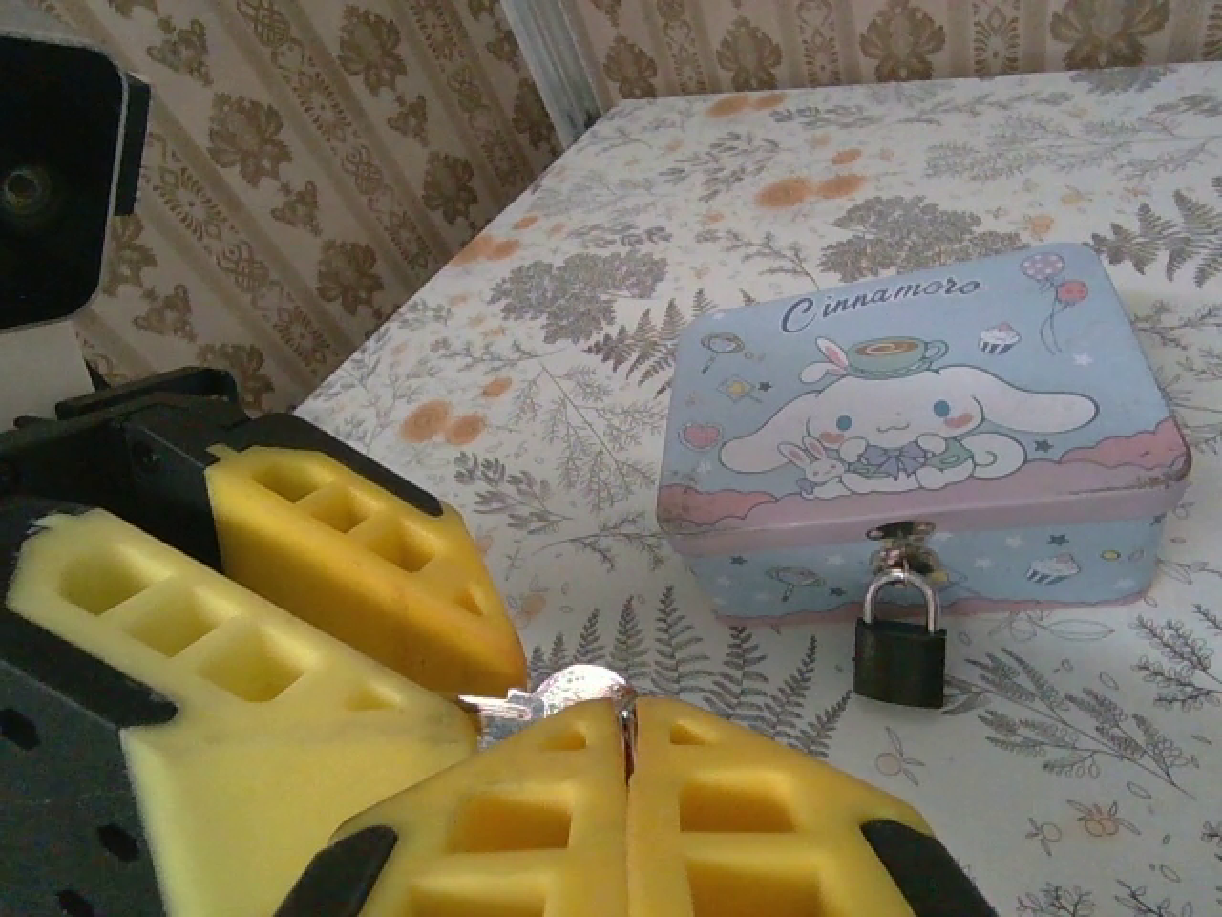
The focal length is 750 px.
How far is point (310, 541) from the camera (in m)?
0.118
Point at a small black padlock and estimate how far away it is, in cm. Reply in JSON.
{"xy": [898, 654], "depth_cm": 26.9}
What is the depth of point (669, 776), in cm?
7.1
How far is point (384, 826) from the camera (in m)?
0.064
